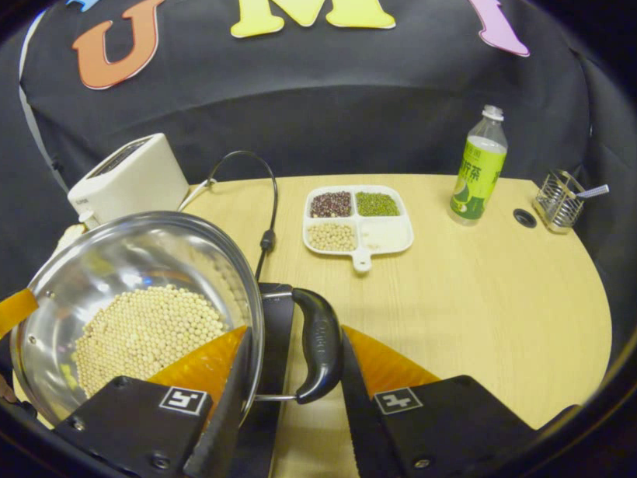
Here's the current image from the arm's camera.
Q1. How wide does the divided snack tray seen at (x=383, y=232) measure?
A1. 164 mm

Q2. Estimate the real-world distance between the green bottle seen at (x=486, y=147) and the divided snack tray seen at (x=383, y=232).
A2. 212 mm

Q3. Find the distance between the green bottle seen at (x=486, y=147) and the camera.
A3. 236 mm

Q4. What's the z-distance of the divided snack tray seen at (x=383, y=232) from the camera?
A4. 336 mm

